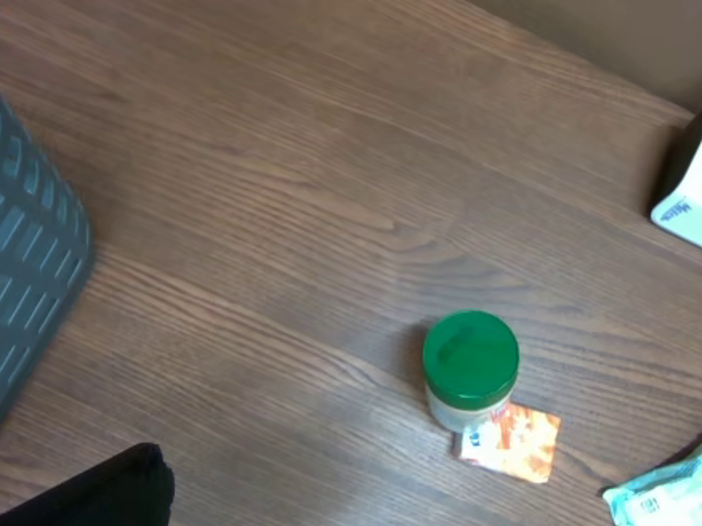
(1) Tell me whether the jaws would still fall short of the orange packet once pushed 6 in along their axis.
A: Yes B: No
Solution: A: Yes
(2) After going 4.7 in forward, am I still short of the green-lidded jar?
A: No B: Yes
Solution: B: Yes
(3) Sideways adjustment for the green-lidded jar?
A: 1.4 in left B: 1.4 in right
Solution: B: 1.4 in right
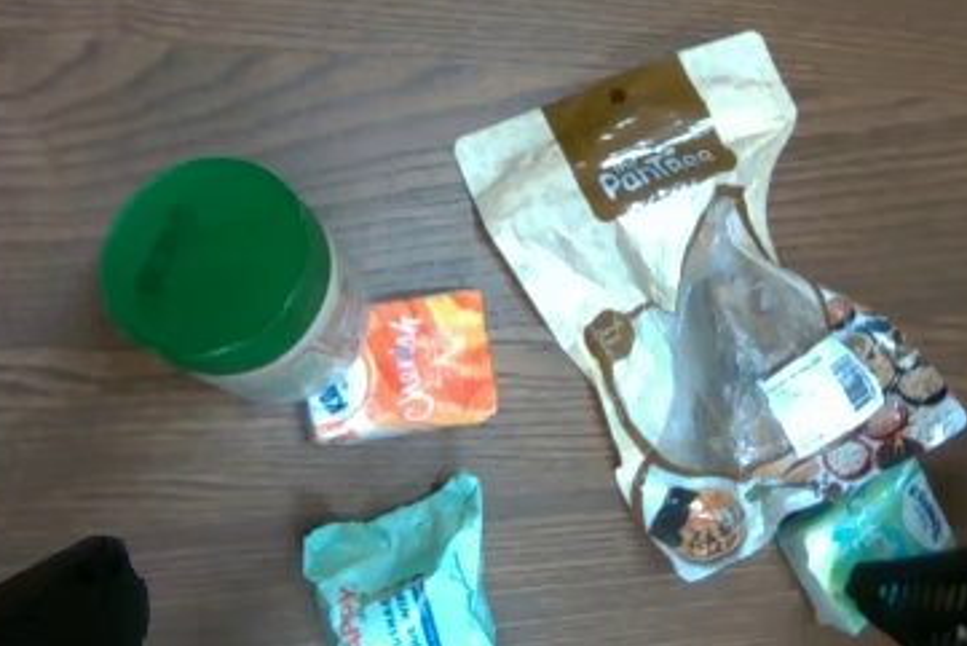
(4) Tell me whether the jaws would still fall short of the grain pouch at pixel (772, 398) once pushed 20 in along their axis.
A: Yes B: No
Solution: B: No
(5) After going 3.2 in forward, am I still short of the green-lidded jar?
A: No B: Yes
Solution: B: Yes
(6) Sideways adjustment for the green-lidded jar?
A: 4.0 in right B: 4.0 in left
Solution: B: 4.0 in left
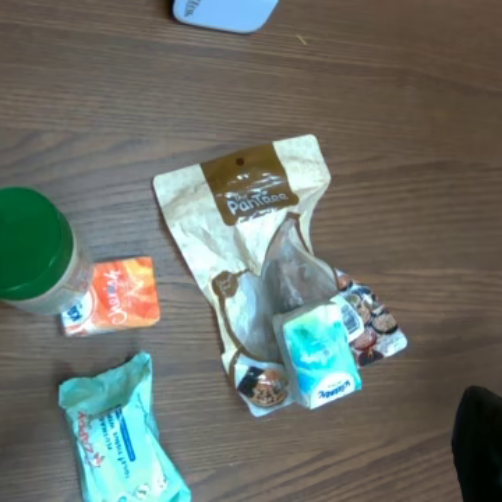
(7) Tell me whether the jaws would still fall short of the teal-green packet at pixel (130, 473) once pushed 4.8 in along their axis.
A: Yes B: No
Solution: A: Yes
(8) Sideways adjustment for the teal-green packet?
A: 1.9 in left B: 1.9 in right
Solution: A: 1.9 in left
